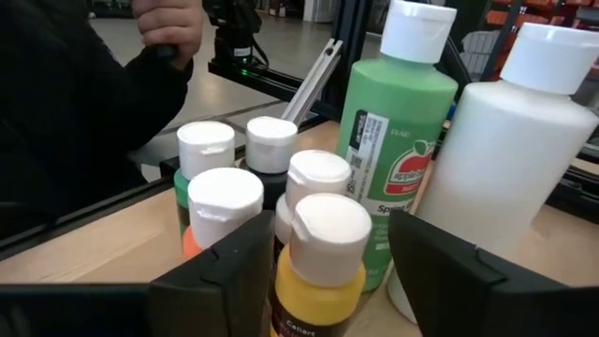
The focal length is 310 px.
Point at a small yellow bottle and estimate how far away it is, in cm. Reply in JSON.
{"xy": [321, 272], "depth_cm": 9.7}
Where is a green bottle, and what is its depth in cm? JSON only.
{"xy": [400, 93], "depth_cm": 12.7}
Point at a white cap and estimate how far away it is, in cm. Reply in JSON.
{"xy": [554, 54], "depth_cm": 11.1}
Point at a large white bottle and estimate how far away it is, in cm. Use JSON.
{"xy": [520, 130], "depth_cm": 11.5}
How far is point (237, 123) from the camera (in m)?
2.331
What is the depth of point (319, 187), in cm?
12.1
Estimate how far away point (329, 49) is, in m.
0.395
